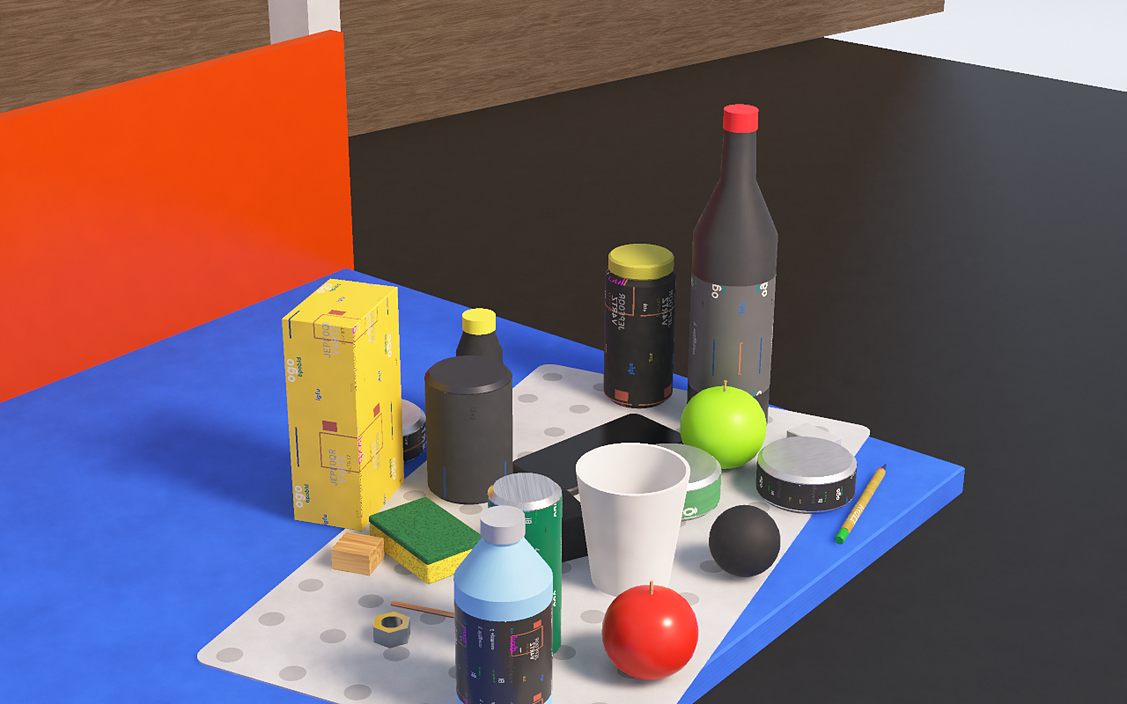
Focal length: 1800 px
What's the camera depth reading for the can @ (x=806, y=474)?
1.51 metres
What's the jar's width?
0.06 metres
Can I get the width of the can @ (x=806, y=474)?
0.08 metres
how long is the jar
0.15 metres
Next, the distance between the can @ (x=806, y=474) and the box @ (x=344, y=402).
0.39 metres
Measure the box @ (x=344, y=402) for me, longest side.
0.21 metres
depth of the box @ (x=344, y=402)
1.45 metres
